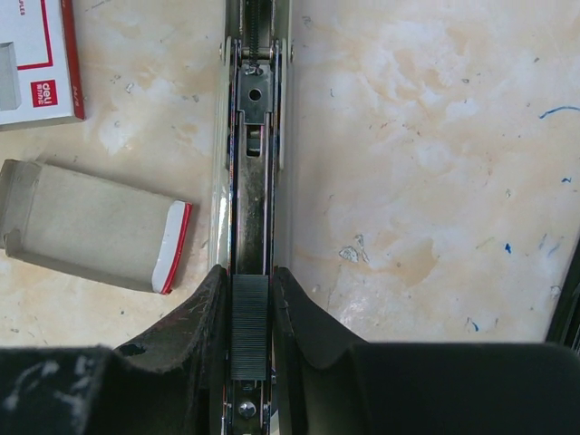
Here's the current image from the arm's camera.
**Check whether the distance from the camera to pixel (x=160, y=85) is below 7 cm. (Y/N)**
N

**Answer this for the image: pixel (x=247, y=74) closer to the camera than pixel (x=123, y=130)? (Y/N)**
Y

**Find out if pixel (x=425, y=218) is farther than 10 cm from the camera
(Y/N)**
Y

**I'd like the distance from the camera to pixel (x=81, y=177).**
15.7 cm

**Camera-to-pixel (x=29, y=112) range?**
14.7 cm

